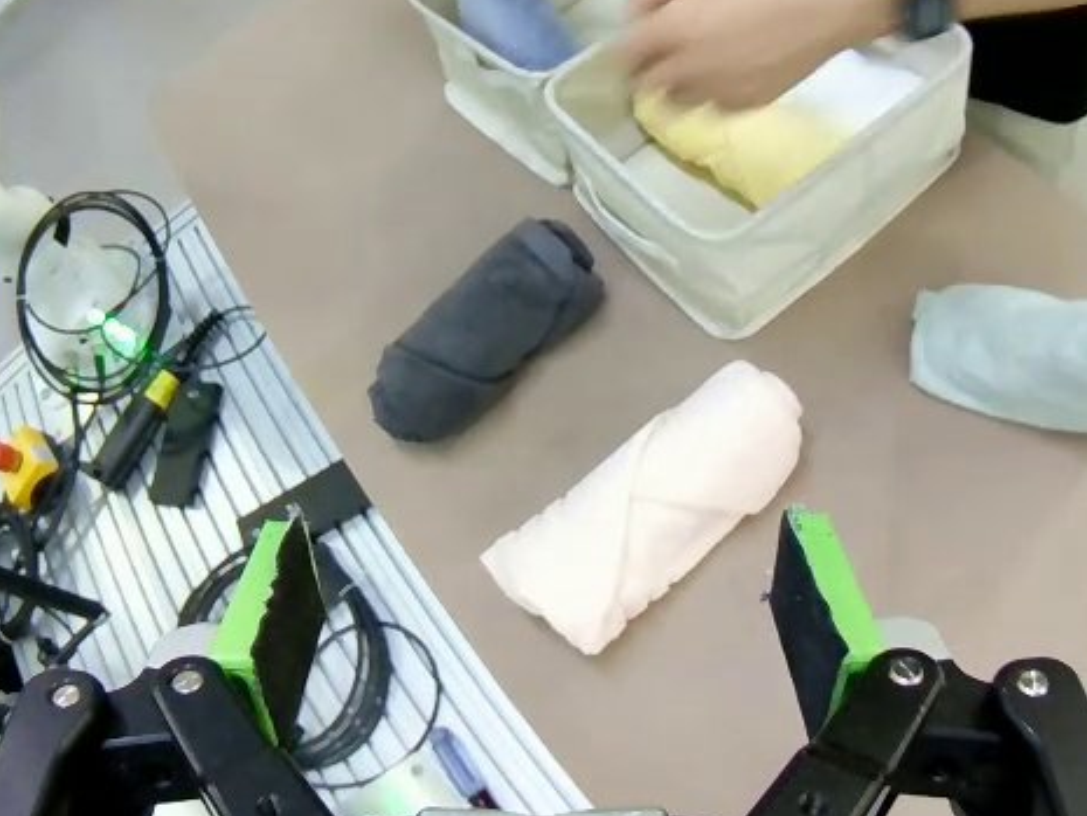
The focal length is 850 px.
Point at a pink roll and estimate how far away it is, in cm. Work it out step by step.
Pixel: (604, 552)
Edge pixels: (530, 611), (789, 389)
Size in the image = √((789 - 530)² + (611 - 389)²) = 341 px
Physical size ≈ 22.0 cm
Depth = focal length × physical size / size in the image = 850 × 22.0 / 341 = 54.8 cm
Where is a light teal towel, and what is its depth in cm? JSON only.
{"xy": [1013, 354], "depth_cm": 49.8}
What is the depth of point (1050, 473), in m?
0.523
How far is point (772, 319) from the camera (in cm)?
64.5
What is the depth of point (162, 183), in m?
2.364
